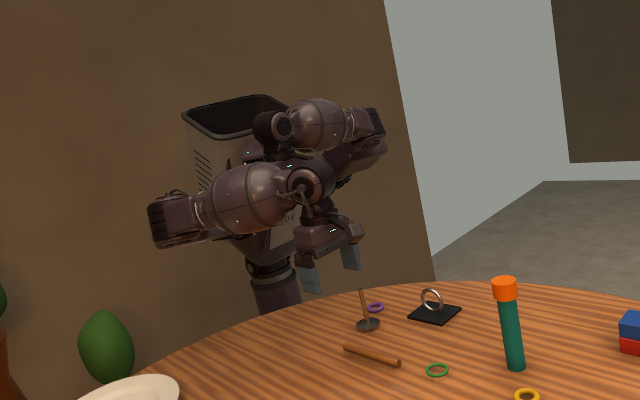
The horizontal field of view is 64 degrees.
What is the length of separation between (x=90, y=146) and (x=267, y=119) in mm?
1031

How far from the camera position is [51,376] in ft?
5.752

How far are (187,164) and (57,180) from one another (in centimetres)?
49.4

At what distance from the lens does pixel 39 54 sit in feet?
5.621

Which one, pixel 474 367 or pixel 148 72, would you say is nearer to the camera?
pixel 474 367

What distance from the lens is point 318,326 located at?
1.153 m

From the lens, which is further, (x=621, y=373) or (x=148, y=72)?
(x=148, y=72)

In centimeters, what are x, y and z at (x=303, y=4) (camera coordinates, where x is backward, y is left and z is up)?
(-248.5, 8.0, 94.9)

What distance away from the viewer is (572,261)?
10.536 feet

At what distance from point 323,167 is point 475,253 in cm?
305.2

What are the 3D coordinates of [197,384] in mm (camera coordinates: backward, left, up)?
(-1028, 246, -370)

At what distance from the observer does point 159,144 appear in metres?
2.002

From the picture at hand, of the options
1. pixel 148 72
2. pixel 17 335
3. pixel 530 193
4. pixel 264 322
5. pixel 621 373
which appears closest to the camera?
pixel 621 373

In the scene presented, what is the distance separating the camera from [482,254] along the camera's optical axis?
3636 millimetres

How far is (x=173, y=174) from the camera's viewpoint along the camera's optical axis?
204.3cm

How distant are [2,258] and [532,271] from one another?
2.829 metres

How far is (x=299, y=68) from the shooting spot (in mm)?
2474

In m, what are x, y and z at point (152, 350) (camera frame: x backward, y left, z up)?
(-1.995, 0.653, -0.586)

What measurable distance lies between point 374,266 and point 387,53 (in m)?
1.207

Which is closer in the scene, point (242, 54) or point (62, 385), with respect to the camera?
point (62, 385)

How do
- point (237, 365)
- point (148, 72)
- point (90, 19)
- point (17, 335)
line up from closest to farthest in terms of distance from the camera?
point (237, 365)
point (17, 335)
point (90, 19)
point (148, 72)

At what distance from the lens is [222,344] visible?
1173 mm

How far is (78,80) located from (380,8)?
172.3 cm
